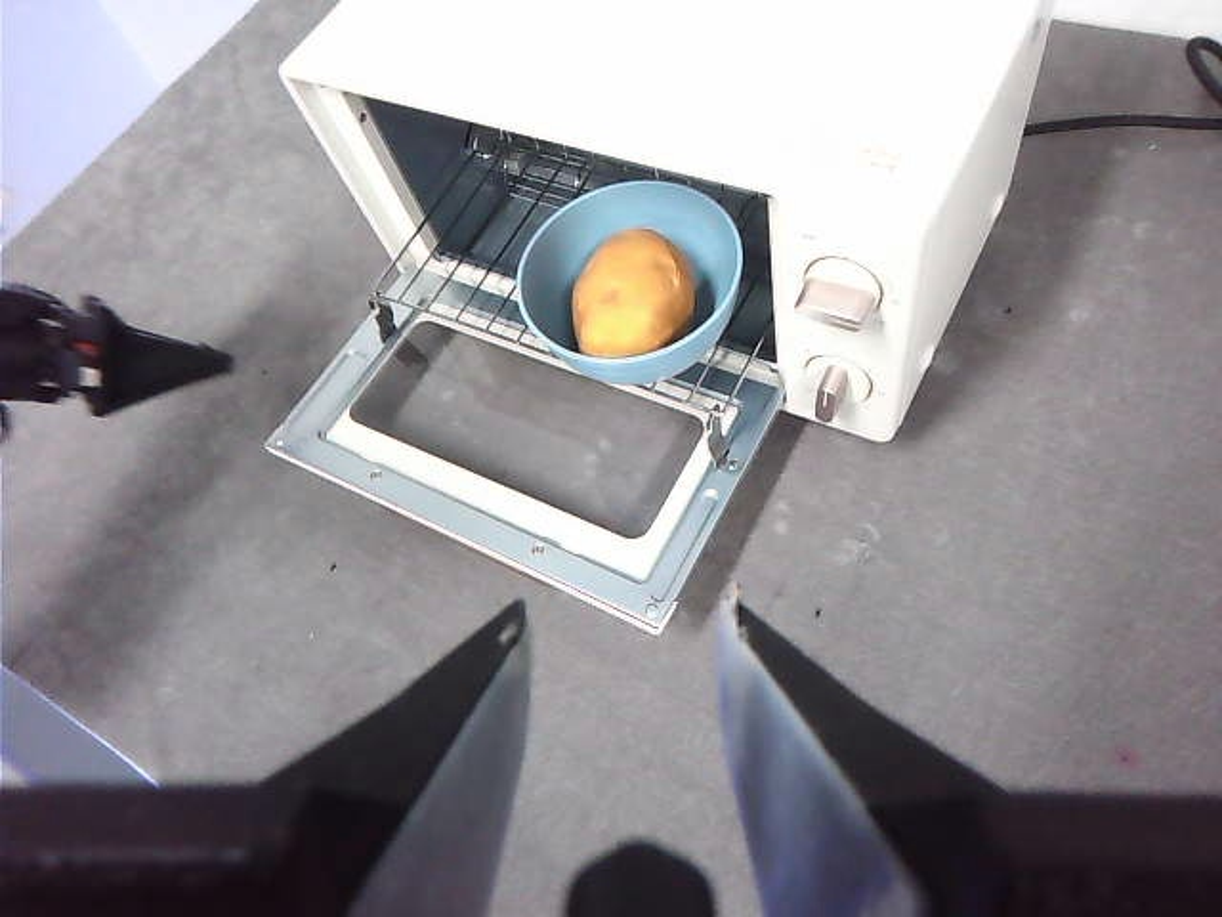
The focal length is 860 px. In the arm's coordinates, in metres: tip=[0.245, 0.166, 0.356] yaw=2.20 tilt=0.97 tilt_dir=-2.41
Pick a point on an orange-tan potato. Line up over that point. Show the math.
Orange-tan potato: at (634, 293)
Going straight down, the gripper lands at: (714, 903)
Offset right in the picture ≈ -0.024 m
Offset up in the picture ≈ 0.271 m
Picture right, in the arm's axes = (cos(yaw), sin(yaw)) = (cos(2.20), sin(2.20)) = (-0.589, 0.808)
Picture up, in the arm's axes = (-sin(yaw), cos(yaw)) = (-0.808, -0.589)
Move = offset right * picture right + offset up * picture up = -0.024 * (-0.589, 0.808) + 0.271 * (-0.808, -0.589) = (-0.205, -0.179) m
Goal = tip + move = (0.245, 0.166) + (-0.205, -0.179) = (0.040, -0.013) m
Length of the move = sqrt((-0.205)^2 + (-0.179)^2) = 0.272 m
Already lined up (within 0.02 m)? 0.272 >= 0.02, so no
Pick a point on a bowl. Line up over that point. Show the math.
Bowl: at (699, 232)
Going straight down, the gripper lands at: (714, 903)
Offset right in the picture ≈ 0.012 m
Offset up in the picture ≈ 0.307 m
Picture right, in the arm's axes = (cos(yaw), sin(yaw)) = (cos(2.20), sin(2.20)) = (-0.589, 0.808)
Picture up, in the arm's axes = (-sin(yaw), cos(yaw)) = (-0.808, -0.589)
Move = offset right * picture right + offset up * picture up = 0.012 * (-0.589, 0.808) + 0.307 * (-0.808, -0.589) = (-0.255, -0.171) m
Goal = tip + move = (0.245, 0.166) + (-0.255, -0.171) = (-0.010, -0.005) m
Length of the move = sqrt((-0.255)^2 + (-0.171)^2) = 0.307 m
Already lined up (within 0.02 m)? 0.307 >= 0.02, so no
